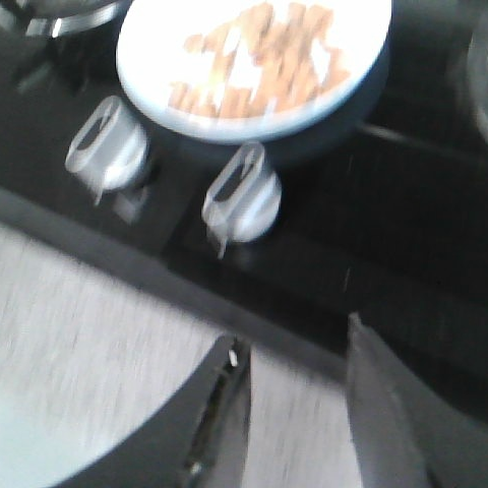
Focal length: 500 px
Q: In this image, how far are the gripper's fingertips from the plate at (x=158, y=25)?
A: 322 millimeters.
